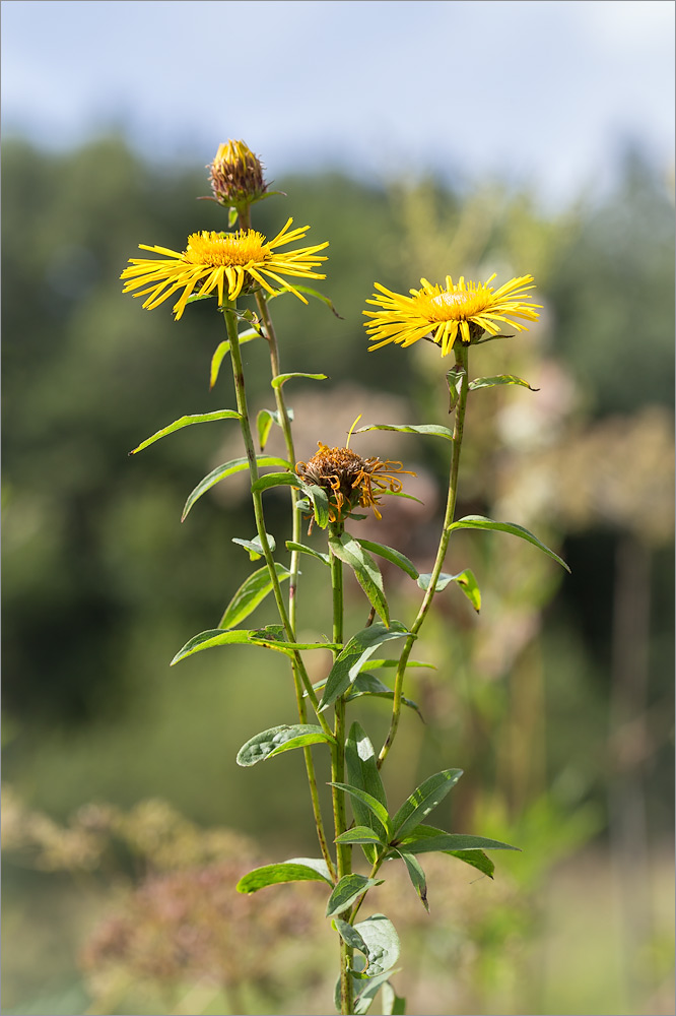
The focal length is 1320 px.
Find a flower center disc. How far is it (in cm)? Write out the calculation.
Pixel: (225, 248)
Endpoints: (186, 250), (265, 247)
Apparent size = sqrt((265 - 186)**2 + (250 - 247)**2) = 79 px
Real size ~ 1.4 cm
Depth = focal length * real size / apparent size = 1320 * 1.4 / 79 = 23.4 cm
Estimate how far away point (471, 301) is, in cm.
23.0
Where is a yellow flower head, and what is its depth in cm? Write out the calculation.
Pixel: (221, 267)
Endpoints: (124, 279), (327, 245)
Apparent size = sqrt((327 - 124)**2 + (279 - 245)**2) = 206 px
Real size ~ 3.6 cm
Depth = focal length * real size / apparent size = 1320 * 3.6 / 206 = 23.1 cm
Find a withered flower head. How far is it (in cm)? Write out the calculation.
Pixel: (350, 479)
Endpoints: (295, 470), (401, 487)
Apparent size = sqrt((401 - 295)**2 + (487 - 470)**2) = 107 px
Real size ~ 1.9 cm
Depth = focal length * real size / apparent size = 1320 * 1.9 / 107 = 23.4 cm
